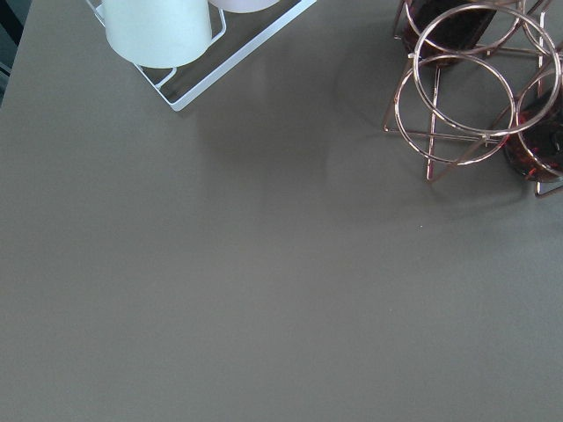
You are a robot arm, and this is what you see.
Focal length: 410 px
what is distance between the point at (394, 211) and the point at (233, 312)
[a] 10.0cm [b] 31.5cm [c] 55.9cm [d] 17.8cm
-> d
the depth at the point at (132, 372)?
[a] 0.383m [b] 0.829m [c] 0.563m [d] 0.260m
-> a
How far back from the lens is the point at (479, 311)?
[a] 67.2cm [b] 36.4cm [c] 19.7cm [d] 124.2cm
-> b
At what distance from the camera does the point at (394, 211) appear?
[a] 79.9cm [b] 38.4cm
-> b
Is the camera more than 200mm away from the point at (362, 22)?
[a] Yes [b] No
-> a
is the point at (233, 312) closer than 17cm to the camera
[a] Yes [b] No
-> b
